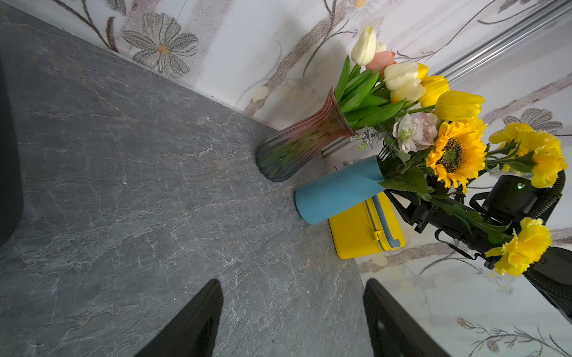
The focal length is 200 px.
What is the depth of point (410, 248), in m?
0.608
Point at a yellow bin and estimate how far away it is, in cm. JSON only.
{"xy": [366, 231], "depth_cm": 51.2}
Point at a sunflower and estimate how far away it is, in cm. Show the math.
Pixel: (455, 160)
Opposite edges: (430, 153), (484, 155)
Span in the image = √((484 - 430)² + (155 - 153)²) = 54 px
Real span ≈ 7.4 cm
Depth = focal length × real span / span in the image = 200 × 7.4 / 54 = 27.4 cm
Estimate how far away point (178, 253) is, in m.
0.257
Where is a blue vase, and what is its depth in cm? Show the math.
Pixel: (330, 195)
Opposite edges: (297, 210), (381, 172)
Span in the image = √((381 - 297)² + (210 - 172)²) = 92 px
Real span ≈ 20.3 cm
Depth = focal length × real span / span in the image = 200 × 20.3 / 92 = 44.1 cm
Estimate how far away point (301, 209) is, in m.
0.483
